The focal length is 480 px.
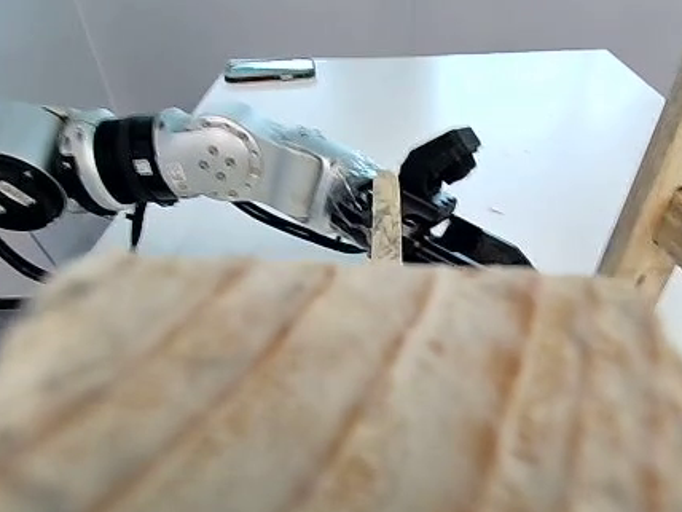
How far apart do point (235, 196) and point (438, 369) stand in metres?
0.315

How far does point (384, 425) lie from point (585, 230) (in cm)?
46.5

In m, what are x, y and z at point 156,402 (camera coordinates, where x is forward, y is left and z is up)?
(0.062, 0.024, -0.019)

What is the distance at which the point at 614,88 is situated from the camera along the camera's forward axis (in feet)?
2.481

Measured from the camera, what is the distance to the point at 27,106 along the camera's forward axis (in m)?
0.356

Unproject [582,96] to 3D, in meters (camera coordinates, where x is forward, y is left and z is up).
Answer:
(0.741, -0.362, 0.236)

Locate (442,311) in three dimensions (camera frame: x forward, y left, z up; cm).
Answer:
(6.8, -1.4, -0.8)

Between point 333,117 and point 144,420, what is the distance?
0.721 m

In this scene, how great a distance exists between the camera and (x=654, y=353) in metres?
0.060

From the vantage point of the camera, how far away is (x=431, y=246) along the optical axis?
31.3 centimetres

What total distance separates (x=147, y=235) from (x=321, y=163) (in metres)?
0.264

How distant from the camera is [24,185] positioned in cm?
33.8

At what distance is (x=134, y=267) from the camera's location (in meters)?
0.079

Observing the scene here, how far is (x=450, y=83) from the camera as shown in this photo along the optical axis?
82.8 cm

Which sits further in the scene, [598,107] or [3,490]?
[598,107]

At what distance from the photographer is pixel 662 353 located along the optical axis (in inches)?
2.38

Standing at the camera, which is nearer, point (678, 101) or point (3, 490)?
point (3, 490)

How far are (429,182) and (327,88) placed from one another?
23.57 inches

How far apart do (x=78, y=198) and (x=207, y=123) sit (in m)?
0.105

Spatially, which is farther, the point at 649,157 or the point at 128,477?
the point at 649,157

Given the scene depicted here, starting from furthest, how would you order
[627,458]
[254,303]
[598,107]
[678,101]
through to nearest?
1. [598,107]
2. [678,101]
3. [254,303]
4. [627,458]

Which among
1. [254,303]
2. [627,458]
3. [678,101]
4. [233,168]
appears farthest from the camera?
[233,168]

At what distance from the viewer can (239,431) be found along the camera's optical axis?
2.32 inches
